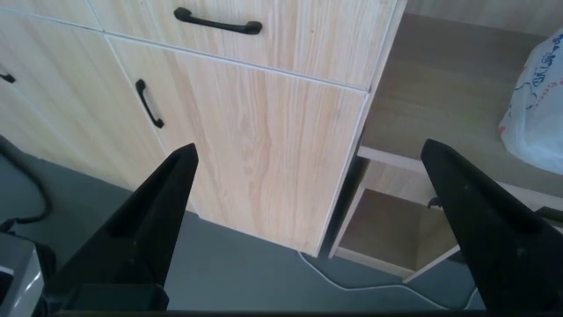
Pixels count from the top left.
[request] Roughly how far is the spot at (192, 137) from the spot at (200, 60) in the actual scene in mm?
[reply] The spot at (200, 60) lies at a distance from the spot at (192, 137) of about 231 millimeters.
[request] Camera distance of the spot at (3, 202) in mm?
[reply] The distance from the camera to the spot at (3, 202) is 1332 millimeters.
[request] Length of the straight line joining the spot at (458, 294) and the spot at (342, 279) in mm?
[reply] The actual distance between the spot at (458, 294) and the spot at (342, 279) is close to 419 millimeters.
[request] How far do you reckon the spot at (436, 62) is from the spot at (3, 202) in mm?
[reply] The segment joining the spot at (436, 62) and the spot at (3, 202) has a length of 1833 millimeters.
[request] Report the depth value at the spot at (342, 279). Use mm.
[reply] The distance from the camera to the spot at (342, 279) is 1063 millimeters.
